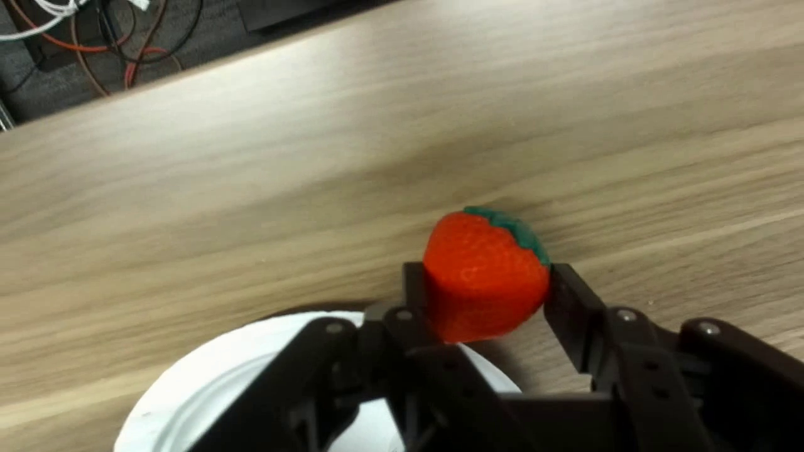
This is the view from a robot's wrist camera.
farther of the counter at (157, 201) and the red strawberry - the counter
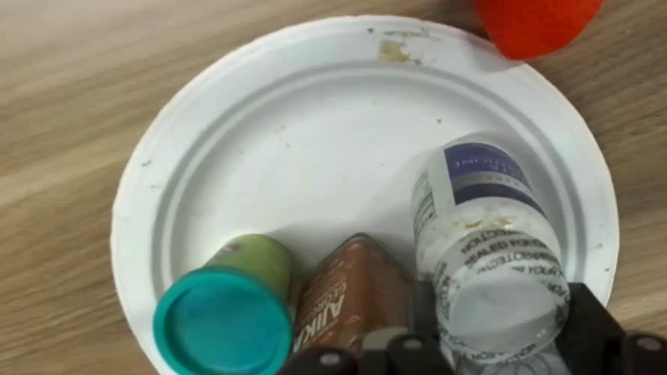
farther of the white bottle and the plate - the plate
